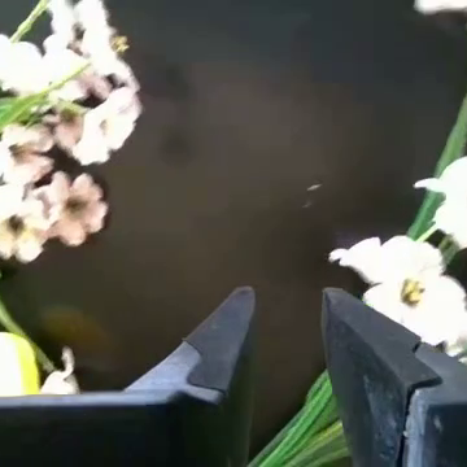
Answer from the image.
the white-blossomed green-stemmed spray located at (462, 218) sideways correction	6.0 centimetres right
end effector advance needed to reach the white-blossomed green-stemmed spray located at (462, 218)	4.2 centimetres
